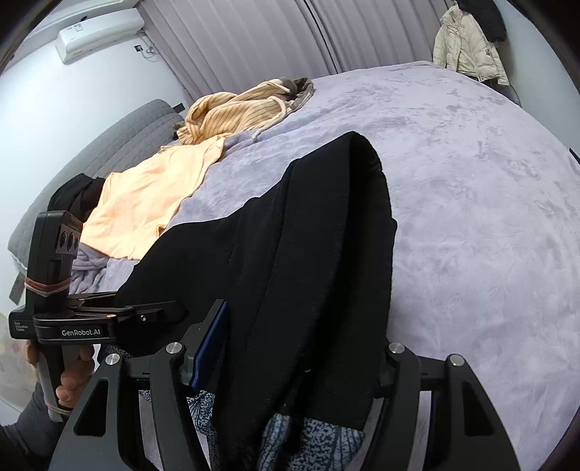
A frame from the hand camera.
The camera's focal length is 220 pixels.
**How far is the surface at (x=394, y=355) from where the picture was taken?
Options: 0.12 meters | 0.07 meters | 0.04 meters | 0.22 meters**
0.07 meters

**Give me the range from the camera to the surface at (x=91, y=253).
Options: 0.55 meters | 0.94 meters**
0.55 meters

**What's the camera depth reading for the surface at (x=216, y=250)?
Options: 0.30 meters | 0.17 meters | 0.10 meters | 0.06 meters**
0.17 meters

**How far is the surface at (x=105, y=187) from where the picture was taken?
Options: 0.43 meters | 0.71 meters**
0.71 meters

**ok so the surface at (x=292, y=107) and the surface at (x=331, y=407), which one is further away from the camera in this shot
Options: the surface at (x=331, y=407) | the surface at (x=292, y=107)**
the surface at (x=292, y=107)

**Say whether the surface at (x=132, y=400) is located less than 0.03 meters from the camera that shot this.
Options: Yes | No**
No

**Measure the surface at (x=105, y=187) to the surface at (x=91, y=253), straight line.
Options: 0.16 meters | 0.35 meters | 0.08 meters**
0.35 meters

